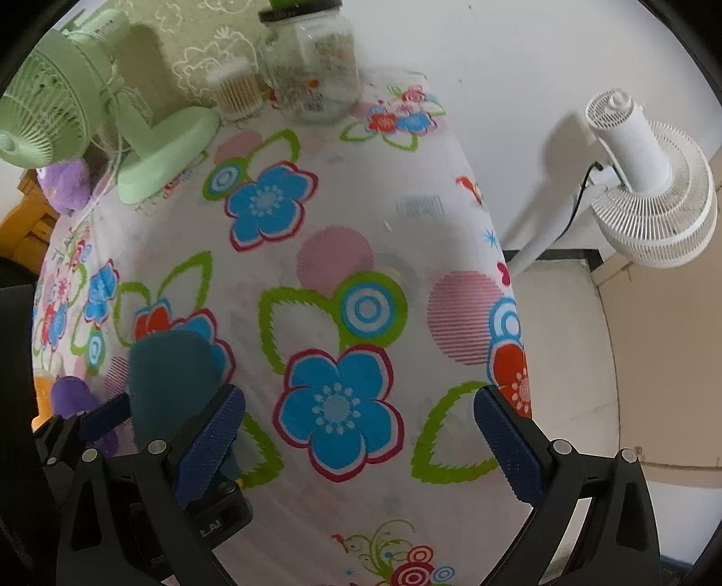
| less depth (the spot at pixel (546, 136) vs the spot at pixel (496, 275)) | the spot at pixel (496, 275) |
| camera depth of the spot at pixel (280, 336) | 18 cm |
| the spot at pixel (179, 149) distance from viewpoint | 24 cm |
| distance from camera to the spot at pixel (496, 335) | 17 cm |
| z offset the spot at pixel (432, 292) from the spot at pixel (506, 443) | 10 cm |
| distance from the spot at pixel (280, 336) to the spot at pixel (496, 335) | 14 cm |
